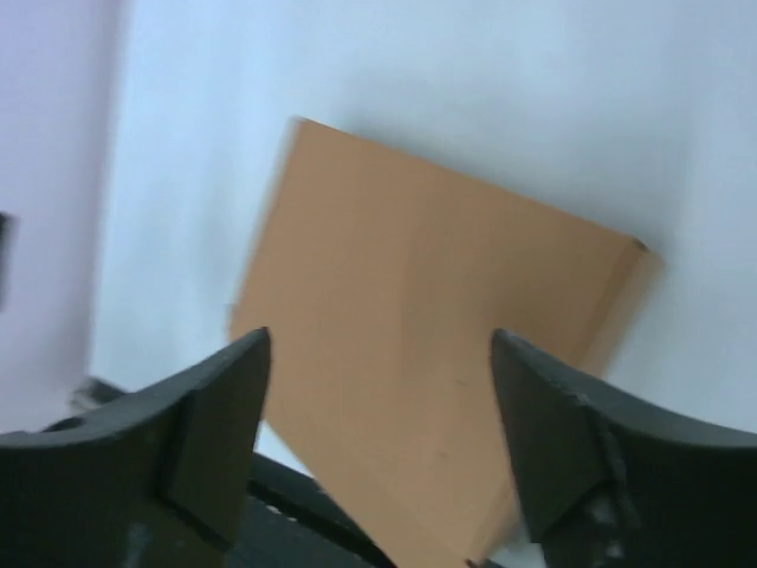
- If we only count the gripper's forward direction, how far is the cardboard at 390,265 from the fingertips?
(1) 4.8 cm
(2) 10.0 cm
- 2
